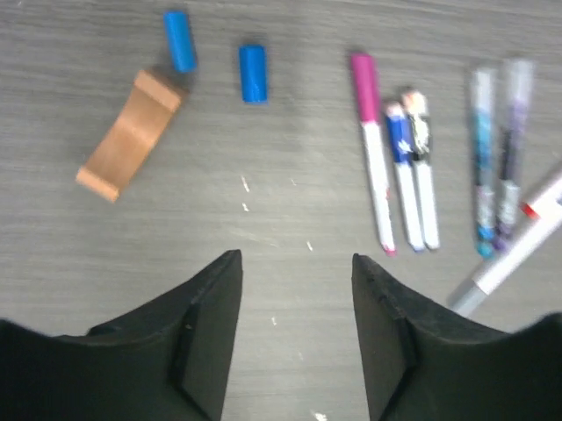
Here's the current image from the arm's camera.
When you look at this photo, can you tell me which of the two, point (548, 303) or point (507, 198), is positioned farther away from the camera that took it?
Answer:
point (548, 303)
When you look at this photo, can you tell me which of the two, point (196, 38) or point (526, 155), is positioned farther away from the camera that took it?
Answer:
point (526, 155)
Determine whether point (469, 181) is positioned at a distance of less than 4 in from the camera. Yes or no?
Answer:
no
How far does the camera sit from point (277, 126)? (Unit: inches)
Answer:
~9.6 in
